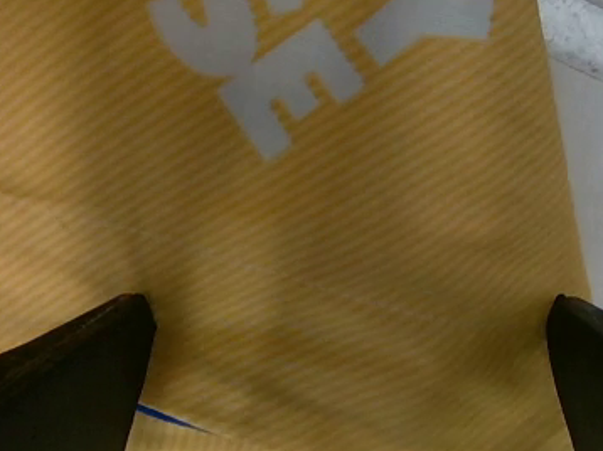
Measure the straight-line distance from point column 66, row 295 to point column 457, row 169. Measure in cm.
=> about 8.9 cm
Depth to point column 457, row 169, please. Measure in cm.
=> about 13.8 cm
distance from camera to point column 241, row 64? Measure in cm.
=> about 13.9 cm
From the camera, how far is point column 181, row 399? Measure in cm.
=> about 15.2 cm
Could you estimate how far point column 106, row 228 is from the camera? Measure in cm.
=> about 14.5 cm
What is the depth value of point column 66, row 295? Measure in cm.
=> about 14.8 cm
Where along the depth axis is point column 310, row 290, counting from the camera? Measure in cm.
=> about 14.4 cm
